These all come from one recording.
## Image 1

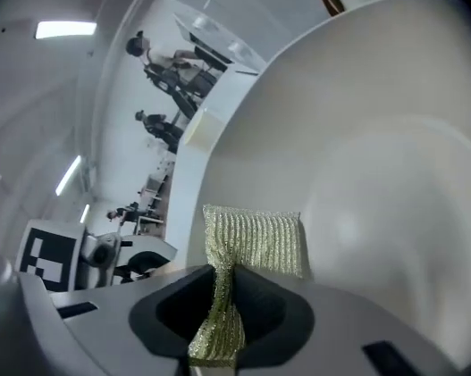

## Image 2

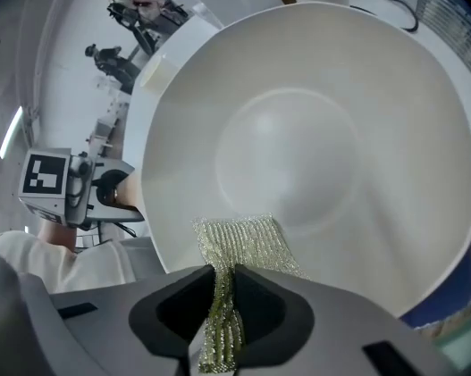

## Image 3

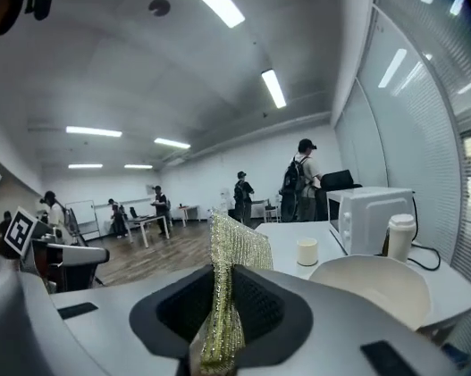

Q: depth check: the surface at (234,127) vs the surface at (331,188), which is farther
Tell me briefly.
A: The surface at (234,127) lies farther out.
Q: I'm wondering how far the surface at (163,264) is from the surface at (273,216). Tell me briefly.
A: Looks like 3.11 m.
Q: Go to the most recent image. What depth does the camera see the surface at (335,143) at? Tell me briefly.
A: Roughly 3.19 m from the viewpoint.
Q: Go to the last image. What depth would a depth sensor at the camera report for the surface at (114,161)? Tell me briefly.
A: Close to 4.19 m.
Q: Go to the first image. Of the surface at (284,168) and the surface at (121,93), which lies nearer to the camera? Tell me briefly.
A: The nearer one is the surface at (284,168).
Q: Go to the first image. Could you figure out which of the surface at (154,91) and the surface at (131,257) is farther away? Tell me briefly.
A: I think the surface at (154,91).
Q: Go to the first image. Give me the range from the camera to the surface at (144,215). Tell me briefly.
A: About 3.30 m from the camera.
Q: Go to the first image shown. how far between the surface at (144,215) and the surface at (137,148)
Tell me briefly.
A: Looks like 2.12 m.
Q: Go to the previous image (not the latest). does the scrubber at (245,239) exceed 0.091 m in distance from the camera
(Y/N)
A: Y
